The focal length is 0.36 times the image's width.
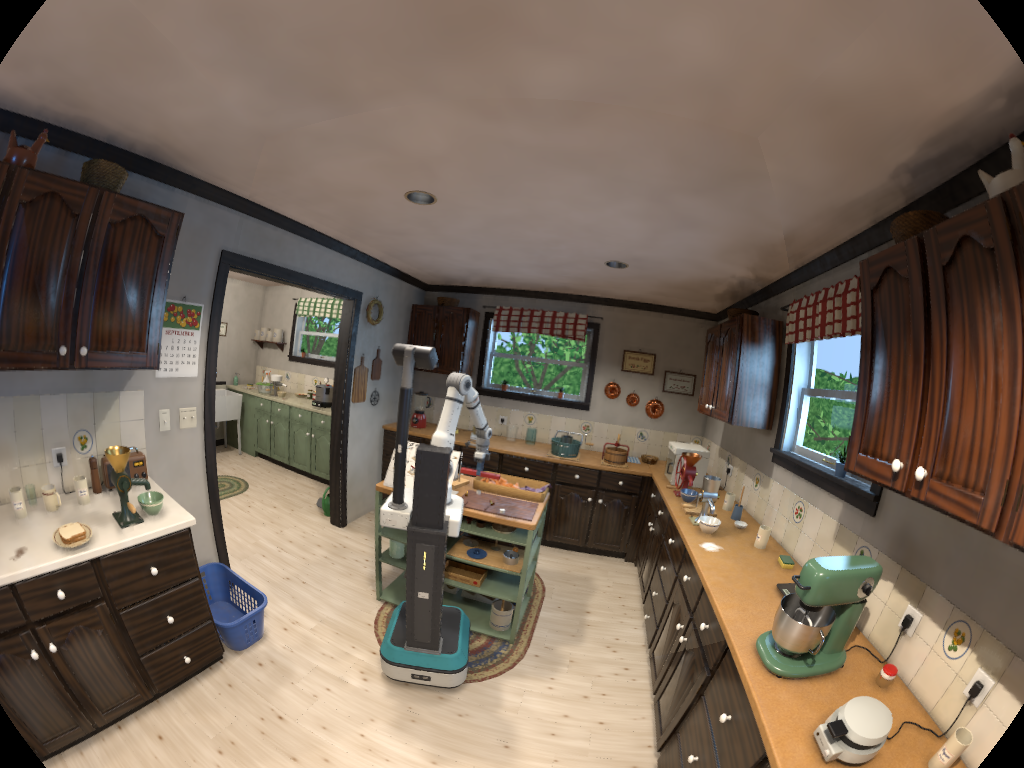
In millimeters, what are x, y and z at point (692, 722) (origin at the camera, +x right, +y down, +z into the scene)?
(662, 1242, 800)

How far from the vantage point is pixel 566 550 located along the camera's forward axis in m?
3.211

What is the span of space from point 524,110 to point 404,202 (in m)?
1.023

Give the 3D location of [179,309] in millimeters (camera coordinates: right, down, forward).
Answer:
(-1737, -389, 1311)

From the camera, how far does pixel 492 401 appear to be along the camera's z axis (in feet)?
12.728

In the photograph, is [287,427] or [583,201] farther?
[287,427]

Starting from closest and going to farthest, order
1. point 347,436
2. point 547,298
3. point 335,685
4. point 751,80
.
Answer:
1. point 751,80
2. point 335,685
3. point 347,436
4. point 547,298

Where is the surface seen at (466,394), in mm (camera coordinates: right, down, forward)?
(-210, 49, 1674)

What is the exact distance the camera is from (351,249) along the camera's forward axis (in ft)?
8.531

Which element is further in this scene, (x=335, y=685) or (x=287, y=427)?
(x=287, y=427)

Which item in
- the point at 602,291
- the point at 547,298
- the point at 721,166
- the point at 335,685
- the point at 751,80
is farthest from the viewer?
the point at 547,298

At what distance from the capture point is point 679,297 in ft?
9.694

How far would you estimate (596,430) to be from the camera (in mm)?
3624

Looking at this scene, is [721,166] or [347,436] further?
[347,436]

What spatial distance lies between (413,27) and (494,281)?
2950 mm

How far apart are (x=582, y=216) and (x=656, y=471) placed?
2288mm

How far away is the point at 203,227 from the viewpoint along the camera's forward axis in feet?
4.396

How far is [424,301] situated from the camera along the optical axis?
4045 mm

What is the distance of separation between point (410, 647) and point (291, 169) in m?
2.338

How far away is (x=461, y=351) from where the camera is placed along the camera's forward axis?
3.594 metres

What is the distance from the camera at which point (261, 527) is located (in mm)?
2540

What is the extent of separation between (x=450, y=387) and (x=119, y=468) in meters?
1.515

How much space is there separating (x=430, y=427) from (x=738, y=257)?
126.96 inches
